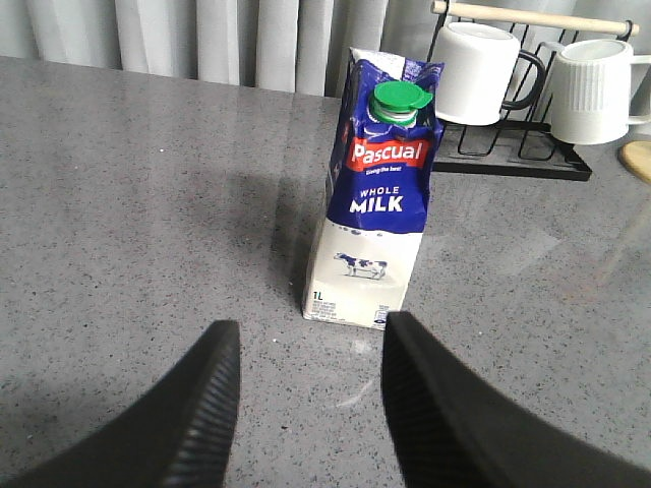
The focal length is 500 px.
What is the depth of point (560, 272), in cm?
49.5
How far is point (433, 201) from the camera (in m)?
0.568
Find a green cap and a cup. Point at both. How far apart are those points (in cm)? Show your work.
Green cap: pixel (397, 102), depth: about 29.6 cm
Cup: pixel (480, 53), depth: about 51.7 cm
Difference in the image plane: about 15.5 cm
Depth difference = 51.7 - 29.6 = 22.1 cm
Straight-line distance = sqrt(difference in the image plane^2 + depth difference^2) = sqrt(15.5^2 + 22.1^2) = 27.0 cm
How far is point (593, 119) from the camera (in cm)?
57.6
